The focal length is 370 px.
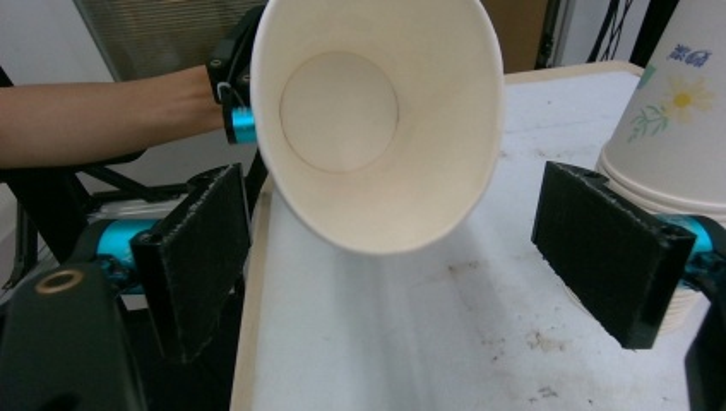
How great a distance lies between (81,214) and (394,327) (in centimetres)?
54.8

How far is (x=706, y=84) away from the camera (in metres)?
0.143

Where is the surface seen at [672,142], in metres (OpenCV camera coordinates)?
(0.133, -0.027, 0.157)

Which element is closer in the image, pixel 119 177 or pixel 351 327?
pixel 351 327

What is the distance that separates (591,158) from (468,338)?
243 mm

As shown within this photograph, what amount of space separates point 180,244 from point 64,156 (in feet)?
1.356

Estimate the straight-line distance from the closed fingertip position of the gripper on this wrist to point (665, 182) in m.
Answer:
0.137

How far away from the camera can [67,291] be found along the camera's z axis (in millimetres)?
60

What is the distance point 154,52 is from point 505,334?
7.720 feet

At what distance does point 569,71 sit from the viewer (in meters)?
0.536

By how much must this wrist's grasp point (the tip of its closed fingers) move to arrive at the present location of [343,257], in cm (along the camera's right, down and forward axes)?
(-2.3, 3.1, 17.6)

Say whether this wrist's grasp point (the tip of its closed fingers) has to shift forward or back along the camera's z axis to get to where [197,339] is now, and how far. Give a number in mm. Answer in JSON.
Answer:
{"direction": "back", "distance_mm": 36}

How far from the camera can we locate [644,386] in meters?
0.192

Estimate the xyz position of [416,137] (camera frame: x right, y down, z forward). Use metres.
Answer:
(0.024, -0.029, 0.158)

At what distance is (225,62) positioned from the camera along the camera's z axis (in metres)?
0.182

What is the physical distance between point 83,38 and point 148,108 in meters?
2.053

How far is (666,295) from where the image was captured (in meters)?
0.067

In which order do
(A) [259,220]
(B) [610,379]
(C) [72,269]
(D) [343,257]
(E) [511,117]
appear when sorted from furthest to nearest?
(E) [511,117] → (A) [259,220] → (D) [343,257] → (B) [610,379] → (C) [72,269]

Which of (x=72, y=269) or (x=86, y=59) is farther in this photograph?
(x=86, y=59)

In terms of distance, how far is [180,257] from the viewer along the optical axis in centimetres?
7.2

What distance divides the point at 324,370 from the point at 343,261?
0.088 m

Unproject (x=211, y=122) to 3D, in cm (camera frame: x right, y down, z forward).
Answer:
(-14.6, -8.2, 36.1)

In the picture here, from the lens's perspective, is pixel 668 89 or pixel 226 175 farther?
pixel 668 89

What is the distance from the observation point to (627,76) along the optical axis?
501mm

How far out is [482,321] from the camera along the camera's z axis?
9.12 inches

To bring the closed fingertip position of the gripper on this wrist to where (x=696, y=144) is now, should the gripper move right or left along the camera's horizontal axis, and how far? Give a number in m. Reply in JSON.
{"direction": "right", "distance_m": 0.128}

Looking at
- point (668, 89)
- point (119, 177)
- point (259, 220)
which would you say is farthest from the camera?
point (119, 177)
